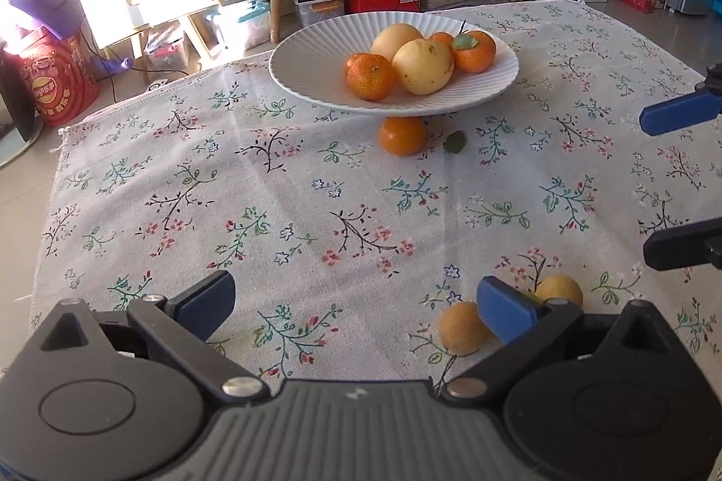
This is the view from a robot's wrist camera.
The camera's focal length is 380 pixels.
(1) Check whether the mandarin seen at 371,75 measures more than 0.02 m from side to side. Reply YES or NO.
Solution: YES
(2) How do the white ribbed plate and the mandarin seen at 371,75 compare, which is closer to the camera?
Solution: In the depth comparison of the white ribbed plate and the mandarin seen at 371,75, the closer one is the mandarin.
